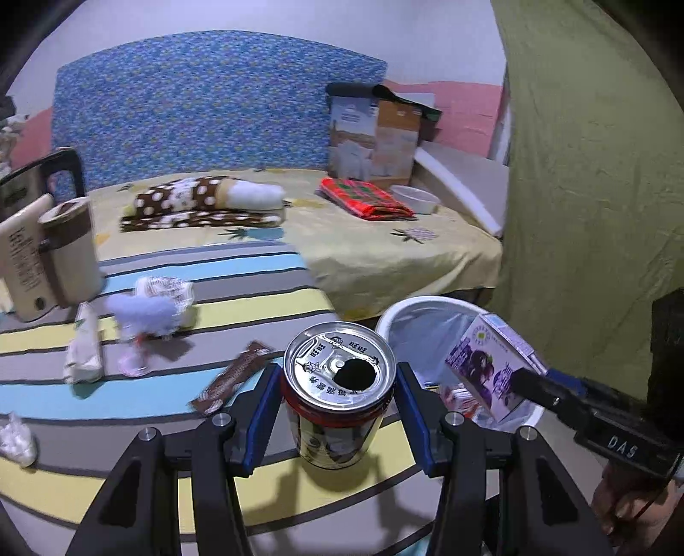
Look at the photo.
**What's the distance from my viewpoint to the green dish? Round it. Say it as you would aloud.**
No green dish in view

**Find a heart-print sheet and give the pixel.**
Can't see any heart-print sheet

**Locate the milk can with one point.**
[339, 395]

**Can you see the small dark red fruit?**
No

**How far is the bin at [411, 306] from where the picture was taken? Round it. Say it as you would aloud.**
Thirty-six centimetres

